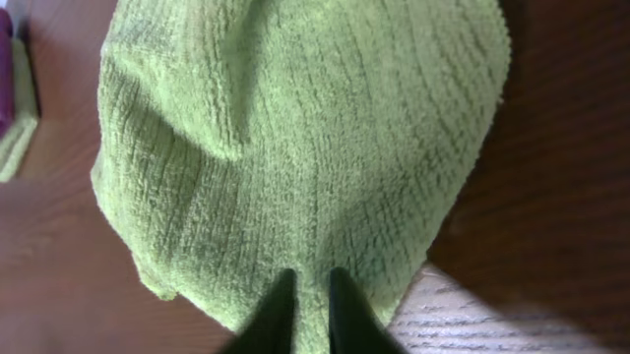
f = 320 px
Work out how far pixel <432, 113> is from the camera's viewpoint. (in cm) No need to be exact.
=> 9 centimetres from the camera.
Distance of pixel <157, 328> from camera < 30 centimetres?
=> Yes
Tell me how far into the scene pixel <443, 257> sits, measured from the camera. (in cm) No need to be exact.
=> Its depth is about 11 centimetres.
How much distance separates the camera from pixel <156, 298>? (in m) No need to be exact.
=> I'd estimate 0.22 metres.
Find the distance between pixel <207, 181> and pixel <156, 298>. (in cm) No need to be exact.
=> approx 13 centimetres
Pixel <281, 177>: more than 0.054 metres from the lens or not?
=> Yes
